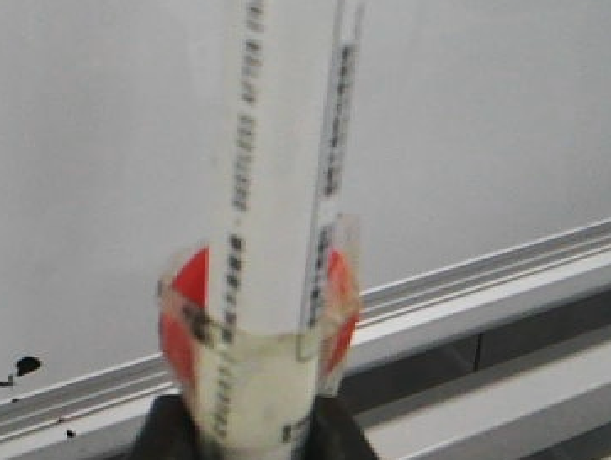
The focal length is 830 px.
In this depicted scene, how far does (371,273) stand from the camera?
7.45 inches

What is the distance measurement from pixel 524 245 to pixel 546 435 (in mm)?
68

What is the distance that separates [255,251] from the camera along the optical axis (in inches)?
3.70

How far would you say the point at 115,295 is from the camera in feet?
0.52

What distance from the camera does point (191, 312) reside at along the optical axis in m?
0.11

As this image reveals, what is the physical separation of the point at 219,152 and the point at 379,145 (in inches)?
3.25

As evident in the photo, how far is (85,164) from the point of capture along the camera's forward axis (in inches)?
5.62

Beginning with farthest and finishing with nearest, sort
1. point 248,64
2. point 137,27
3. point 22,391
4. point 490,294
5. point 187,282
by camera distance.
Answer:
point 490,294 → point 22,391 → point 137,27 → point 187,282 → point 248,64

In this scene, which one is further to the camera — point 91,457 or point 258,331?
point 91,457

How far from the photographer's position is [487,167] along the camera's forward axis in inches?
7.51

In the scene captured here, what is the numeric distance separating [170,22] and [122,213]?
3.6cm

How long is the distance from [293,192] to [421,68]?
0.281ft

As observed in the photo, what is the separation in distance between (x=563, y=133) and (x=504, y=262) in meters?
0.03

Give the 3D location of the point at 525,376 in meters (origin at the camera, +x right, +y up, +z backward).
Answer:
(0.063, -0.042, -0.246)

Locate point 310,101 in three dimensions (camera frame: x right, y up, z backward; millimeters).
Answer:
(1, 14, -88)

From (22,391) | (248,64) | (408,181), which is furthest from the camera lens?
(408,181)

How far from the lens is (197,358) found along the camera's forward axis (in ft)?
0.34

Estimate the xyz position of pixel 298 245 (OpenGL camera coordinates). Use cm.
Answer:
(-0.1, -0.2, -9.4)

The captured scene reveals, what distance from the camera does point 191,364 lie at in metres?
0.11

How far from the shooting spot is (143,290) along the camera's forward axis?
16.2cm

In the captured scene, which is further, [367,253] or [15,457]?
[367,253]

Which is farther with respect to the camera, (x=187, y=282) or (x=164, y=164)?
(x=164, y=164)

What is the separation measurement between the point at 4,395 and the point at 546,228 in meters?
0.13
